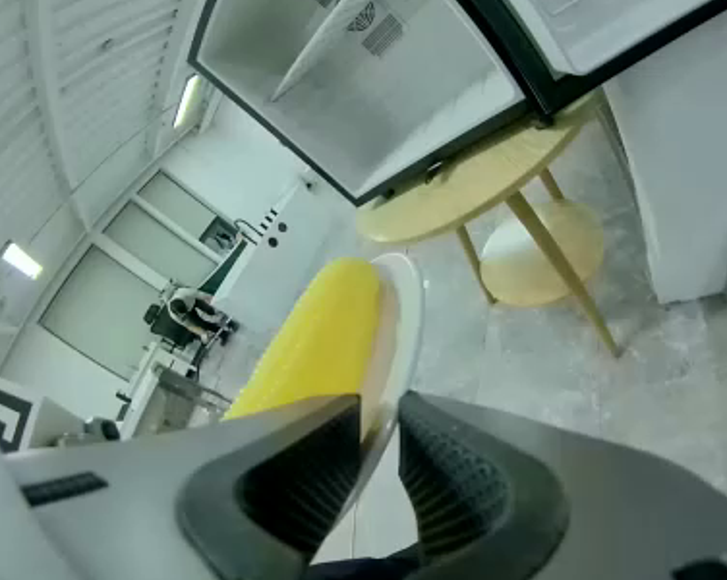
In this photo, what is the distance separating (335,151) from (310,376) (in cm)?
56.0

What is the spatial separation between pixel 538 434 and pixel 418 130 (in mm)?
582

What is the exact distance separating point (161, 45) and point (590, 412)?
4.728 metres

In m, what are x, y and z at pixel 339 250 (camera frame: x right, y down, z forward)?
(-0.228, -0.368, 2.696)

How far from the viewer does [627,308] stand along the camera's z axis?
2.297ft

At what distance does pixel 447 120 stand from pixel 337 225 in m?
2.711

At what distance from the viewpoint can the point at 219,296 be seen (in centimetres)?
275.1

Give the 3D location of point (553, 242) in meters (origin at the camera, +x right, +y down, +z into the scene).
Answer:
(0.401, -0.094, 0.537)

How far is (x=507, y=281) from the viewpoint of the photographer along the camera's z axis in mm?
787

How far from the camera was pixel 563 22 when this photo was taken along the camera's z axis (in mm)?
172

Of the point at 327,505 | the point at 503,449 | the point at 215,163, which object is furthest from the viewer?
the point at 215,163

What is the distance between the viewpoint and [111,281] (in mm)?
4085

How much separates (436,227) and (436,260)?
1183mm

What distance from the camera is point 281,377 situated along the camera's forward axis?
0.125 m

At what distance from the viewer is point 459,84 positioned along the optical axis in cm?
48.9

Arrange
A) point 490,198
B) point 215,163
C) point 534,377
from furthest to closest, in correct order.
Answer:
point 215,163 > point 534,377 > point 490,198

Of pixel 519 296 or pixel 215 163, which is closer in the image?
pixel 519 296

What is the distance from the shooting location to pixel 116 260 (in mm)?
4154

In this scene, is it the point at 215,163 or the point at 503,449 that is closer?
the point at 503,449

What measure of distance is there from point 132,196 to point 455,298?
5.611 metres

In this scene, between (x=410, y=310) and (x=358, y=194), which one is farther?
(x=358, y=194)

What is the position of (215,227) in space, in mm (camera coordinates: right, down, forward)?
(-2755, -1122, 5049)

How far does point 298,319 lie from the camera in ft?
0.455
